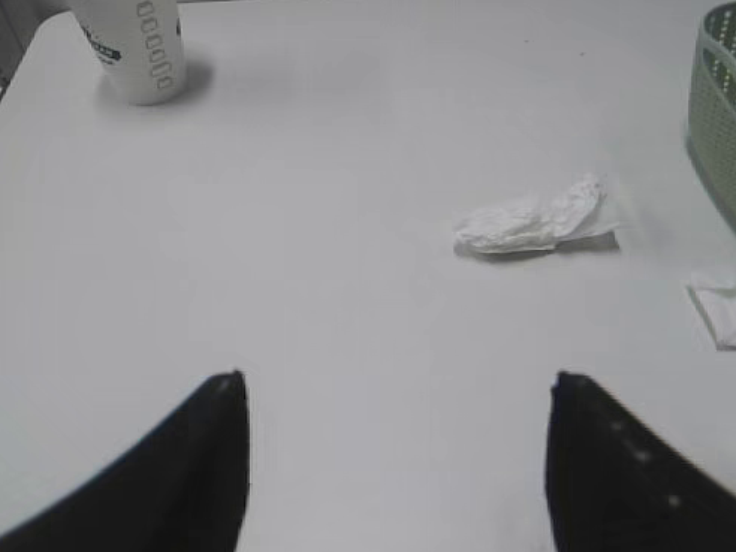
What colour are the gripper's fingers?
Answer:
Black
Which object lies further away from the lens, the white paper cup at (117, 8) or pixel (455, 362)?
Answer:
the white paper cup at (117, 8)
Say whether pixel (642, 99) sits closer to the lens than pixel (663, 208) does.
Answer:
no
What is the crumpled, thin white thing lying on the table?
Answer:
It looks like a crumpled tissue or paper napkin.
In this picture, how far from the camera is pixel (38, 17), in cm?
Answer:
70.0 cm
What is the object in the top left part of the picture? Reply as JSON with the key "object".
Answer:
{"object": "paper cup"}
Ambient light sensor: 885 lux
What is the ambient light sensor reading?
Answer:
885 lux
